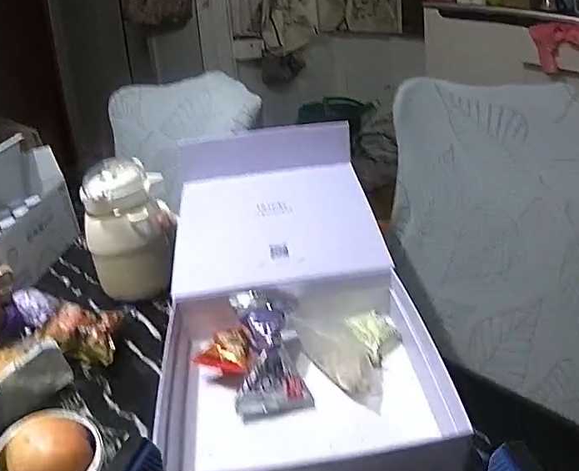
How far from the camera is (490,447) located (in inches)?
14.11

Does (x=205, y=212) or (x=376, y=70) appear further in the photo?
(x=376, y=70)

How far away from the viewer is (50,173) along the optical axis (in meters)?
0.757

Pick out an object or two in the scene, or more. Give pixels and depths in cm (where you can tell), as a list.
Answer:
- clear bag (344, 361)
- cream teapot (123, 244): 55.4 cm
- purple snack packet (269, 365): 42.2 cm
- small red packet (223, 357): 44.5 cm
- green packet (377, 332): 47.7 cm
- orange ball (44, 469): 29.8 cm

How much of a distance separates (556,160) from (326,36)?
1.989 m

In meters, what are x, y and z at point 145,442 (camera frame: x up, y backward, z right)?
(-0.046, -0.106, -0.034)

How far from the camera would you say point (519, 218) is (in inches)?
24.41

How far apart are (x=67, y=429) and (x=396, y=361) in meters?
0.294

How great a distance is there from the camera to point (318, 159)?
2.212ft

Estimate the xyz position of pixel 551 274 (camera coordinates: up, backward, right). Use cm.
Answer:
(-4.2, -58.6, 33.1)

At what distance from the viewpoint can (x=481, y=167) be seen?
65.6 centimetres

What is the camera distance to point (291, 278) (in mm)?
499

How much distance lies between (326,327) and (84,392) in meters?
0.252

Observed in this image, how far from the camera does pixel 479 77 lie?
1.611 m

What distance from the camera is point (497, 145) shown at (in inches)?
25.41

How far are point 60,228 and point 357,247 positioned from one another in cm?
48.0

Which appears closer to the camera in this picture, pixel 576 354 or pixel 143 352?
pixel 143 352

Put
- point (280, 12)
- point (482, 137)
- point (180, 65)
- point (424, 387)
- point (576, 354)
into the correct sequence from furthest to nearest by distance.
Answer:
point (180, 65)
point (280, 12)
point (482, 137)
point (576, 354)
point (424, 387)
